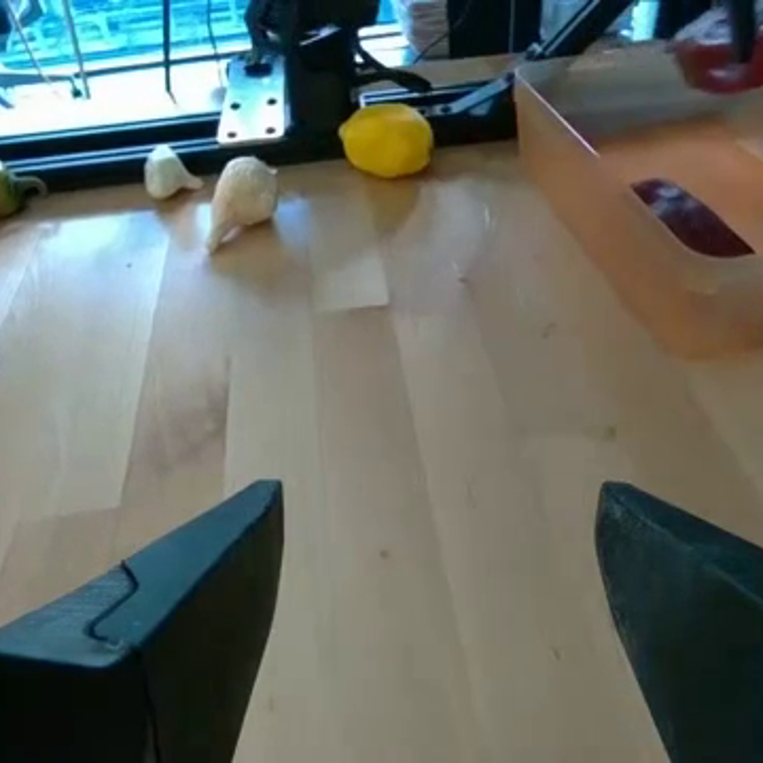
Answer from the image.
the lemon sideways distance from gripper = Left by 1.1 centimetres
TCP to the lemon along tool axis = 42.8 centimetres
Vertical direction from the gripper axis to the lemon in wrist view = Up
